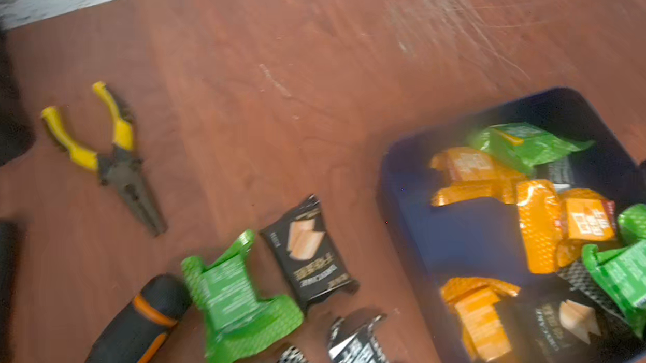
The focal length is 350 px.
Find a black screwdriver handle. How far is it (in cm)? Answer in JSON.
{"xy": [131, 338], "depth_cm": 22.2}
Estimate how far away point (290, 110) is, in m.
0.346
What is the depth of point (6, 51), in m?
0.359
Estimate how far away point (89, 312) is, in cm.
25.8
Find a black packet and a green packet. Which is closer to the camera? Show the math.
Black packet: pixel (297, 237), depth ≈ 27.6 cm
Green packet: pixel (248, 323), depth ≈ 24.3 cm
Depths: 24.3 < 27.6
Closer to the camera: green packet
